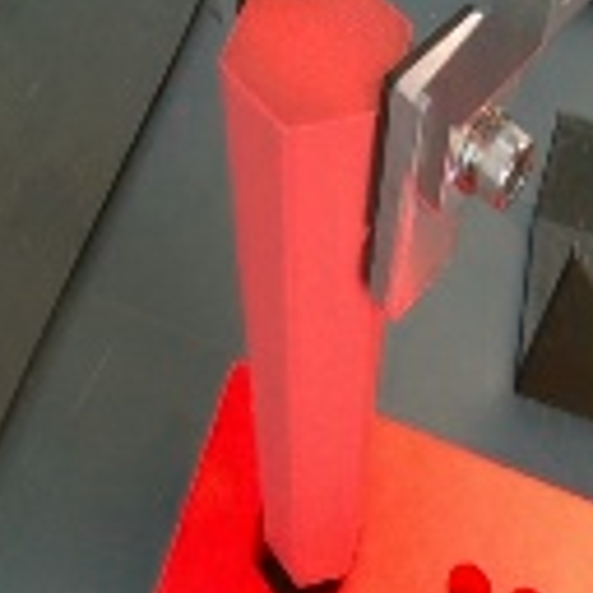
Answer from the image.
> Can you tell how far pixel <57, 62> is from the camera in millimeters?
Close to 346 mm.
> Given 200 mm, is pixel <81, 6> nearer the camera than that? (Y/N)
N.
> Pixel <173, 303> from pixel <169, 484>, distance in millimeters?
That's roughly 69 mm.
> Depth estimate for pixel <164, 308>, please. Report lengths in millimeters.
Somewhere near 341 mm.
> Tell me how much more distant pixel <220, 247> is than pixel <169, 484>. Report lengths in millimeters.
Pixel <220, 247> sits 56 mm further back.
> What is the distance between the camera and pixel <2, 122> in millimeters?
Its depth is about 320 mm.
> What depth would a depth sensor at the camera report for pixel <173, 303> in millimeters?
It's 342 mm away.
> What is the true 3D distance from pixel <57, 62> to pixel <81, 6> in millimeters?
Close to 29 mm.
